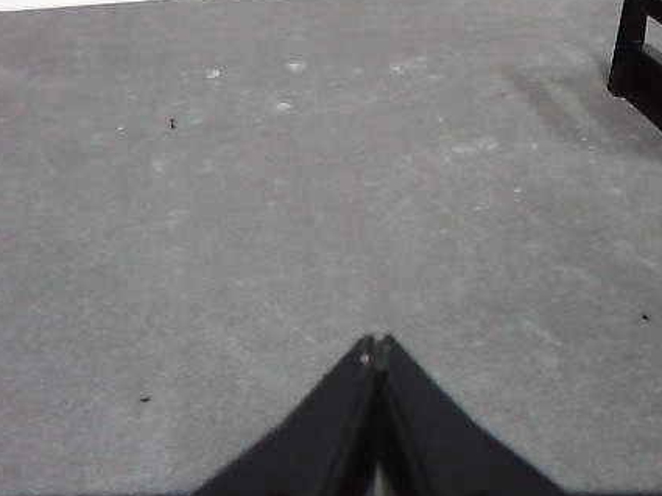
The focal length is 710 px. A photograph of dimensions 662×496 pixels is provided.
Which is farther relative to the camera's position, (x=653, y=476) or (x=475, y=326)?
(x=475, y=326)

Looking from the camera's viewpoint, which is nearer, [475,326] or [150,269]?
[475,326]

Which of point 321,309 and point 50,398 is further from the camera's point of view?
point 321,309

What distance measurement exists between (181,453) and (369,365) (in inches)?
6.99

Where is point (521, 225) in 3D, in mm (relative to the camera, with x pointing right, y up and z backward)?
(101, 12, -372)

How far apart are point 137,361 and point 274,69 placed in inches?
12.22

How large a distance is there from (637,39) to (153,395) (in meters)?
0.380

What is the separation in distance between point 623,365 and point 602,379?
0.51 inches

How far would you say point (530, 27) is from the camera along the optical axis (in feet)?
1.979

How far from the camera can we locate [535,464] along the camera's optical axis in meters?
0.257

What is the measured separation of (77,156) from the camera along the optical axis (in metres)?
0.455

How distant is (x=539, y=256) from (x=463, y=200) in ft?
0.201

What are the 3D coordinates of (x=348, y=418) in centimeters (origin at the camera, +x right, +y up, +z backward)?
(0.2, -2.3, -9.8)

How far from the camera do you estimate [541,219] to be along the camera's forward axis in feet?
1.234

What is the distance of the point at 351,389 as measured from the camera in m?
0.107

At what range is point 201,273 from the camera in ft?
1.165

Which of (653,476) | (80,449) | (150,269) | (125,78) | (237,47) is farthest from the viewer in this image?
(237,47)

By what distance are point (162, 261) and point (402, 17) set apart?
1.237ft

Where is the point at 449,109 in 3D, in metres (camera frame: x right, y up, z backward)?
(0.082, 0.096, -0.483)

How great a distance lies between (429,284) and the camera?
339mm

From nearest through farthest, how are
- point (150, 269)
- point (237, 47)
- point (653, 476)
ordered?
point (653, 476) → point (150, 269) → point (237, 47)

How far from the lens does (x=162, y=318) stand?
1.084ft

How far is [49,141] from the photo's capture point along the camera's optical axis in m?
0.474
